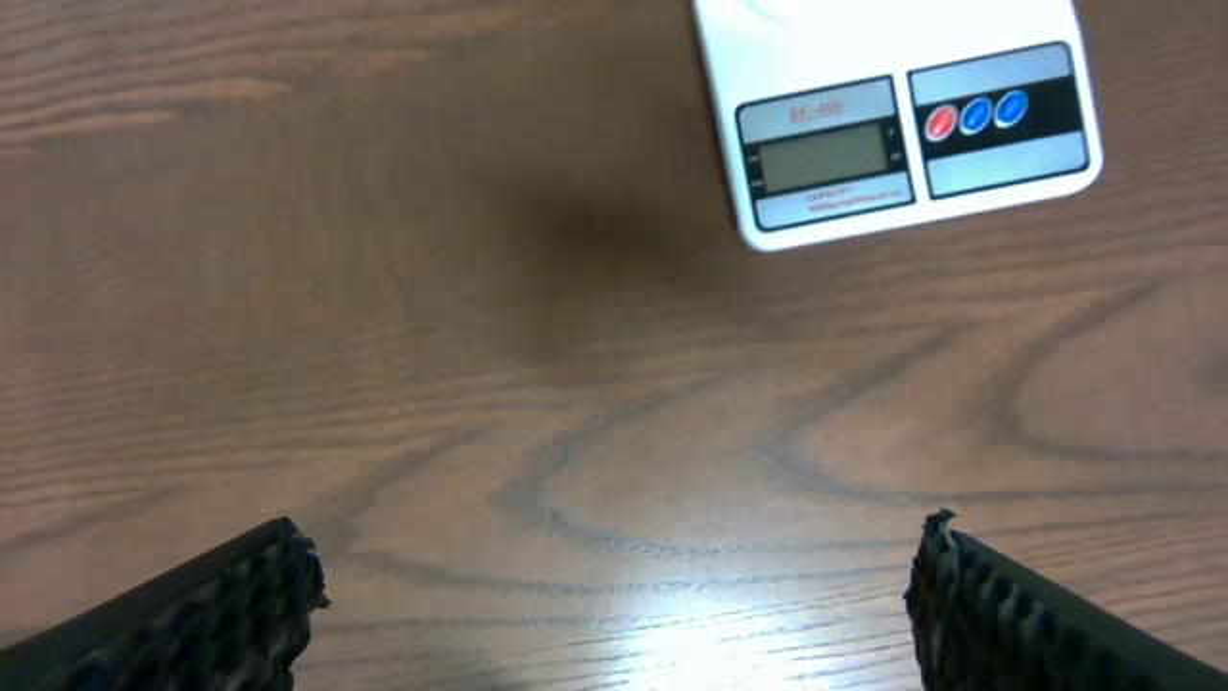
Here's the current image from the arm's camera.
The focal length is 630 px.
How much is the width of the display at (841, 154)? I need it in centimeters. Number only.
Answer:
1.9
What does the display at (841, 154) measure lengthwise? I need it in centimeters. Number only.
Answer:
5.1
